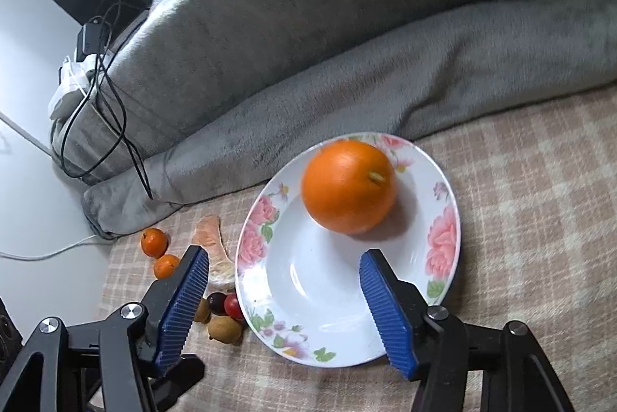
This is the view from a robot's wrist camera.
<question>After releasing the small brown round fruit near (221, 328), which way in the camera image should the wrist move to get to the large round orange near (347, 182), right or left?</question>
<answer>Right.</answer>
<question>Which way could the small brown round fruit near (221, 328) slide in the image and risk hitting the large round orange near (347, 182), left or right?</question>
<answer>Right.</answer>
